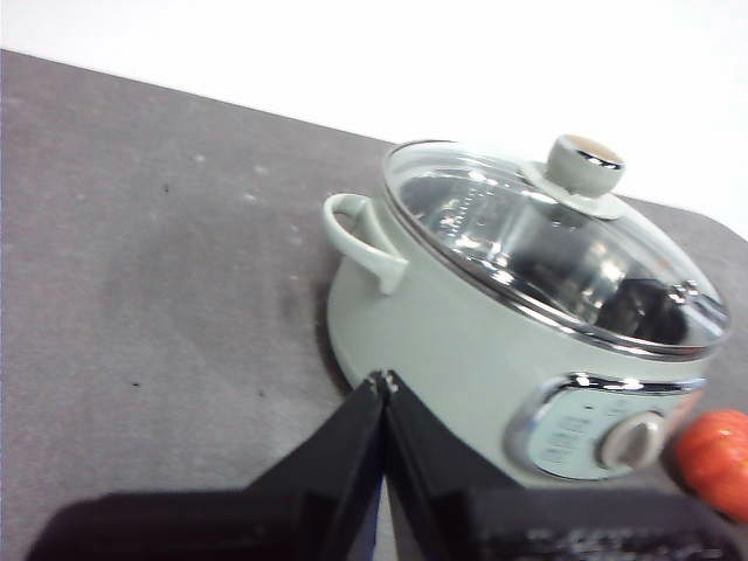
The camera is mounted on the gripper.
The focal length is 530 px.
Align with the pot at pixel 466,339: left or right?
Right, that's it.

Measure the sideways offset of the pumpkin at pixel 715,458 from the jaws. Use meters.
Best guess: 0.239 meters to the right.

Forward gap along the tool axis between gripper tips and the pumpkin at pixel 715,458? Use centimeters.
Approx. 19.8 centimeters.

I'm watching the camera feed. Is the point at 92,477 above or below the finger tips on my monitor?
The point at 92,477 appears below the finger tips in the picture.

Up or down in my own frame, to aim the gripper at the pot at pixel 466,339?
Shift down.

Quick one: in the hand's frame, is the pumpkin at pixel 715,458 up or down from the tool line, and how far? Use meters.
It's 0.182 meters down.

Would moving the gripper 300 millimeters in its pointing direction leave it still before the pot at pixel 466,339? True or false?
False

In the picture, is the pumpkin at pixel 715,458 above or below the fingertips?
The pumpkin at pixel 715,458 appears below the fingertips in the picture.

